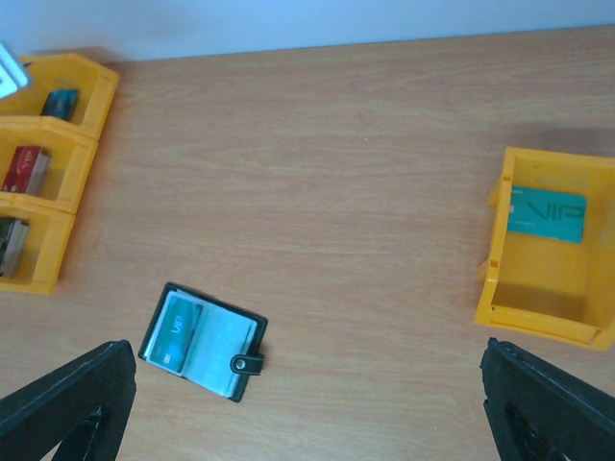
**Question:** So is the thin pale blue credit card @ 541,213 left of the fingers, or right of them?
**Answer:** right

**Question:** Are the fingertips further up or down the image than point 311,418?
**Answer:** up

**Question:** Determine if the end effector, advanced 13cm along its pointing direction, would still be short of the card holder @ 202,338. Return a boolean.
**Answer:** true

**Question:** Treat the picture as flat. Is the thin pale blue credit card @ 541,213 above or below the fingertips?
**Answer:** above

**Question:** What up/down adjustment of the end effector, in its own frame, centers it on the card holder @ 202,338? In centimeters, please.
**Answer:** down by 26.0cm

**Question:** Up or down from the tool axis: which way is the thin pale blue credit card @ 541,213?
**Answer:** down

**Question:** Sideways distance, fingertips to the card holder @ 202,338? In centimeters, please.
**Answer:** left by 13.3cm

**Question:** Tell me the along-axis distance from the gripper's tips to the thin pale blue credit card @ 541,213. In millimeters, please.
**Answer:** about 320mm

